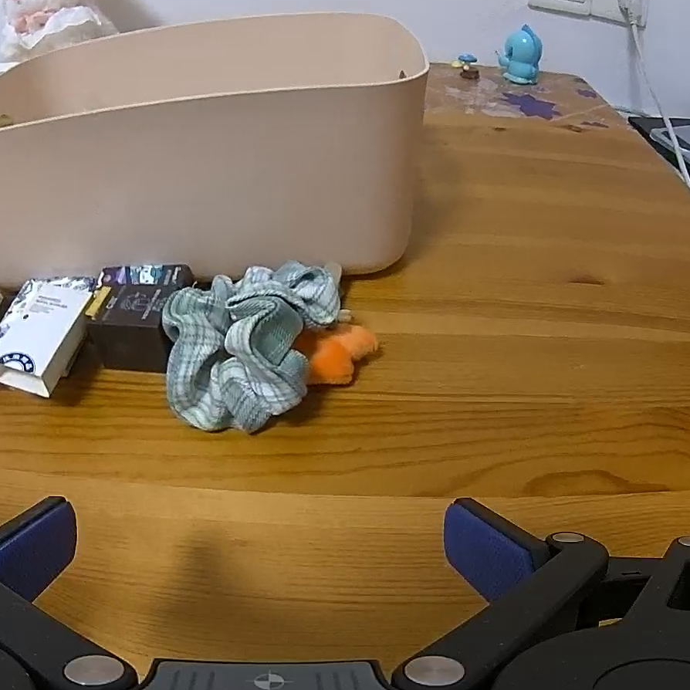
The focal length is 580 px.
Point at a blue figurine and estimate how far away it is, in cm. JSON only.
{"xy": [522, 49], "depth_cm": 53.4}
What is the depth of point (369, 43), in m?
0.368
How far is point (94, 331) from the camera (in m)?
0.272
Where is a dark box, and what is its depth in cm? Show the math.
Position in the image: (127, 334)
Edges: (126, 370), (137, 284)
Size in pixels = √((137 − 126)² + (370 − 284)²) = 87 px
Physical size ≈ 4.3 cm
Distance = focal length × physical size / size in pixels = 580 × 4.3 / 87 = 28.7 cm
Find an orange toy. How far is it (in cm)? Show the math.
Position in the image: (333, 348)
Edges: (333, 327), (341, 384)
Size in pixels = √((341 − 333)² + (384 − 327)²) = 58 px
Physical size ≈ 2.6 cm
Distance = focal length × physical size / size in pixels = 580 × 2.6 / 58 = 26.0 cm
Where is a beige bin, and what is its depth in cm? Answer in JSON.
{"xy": [222, 147], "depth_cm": 25.1}
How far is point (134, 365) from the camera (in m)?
0.283
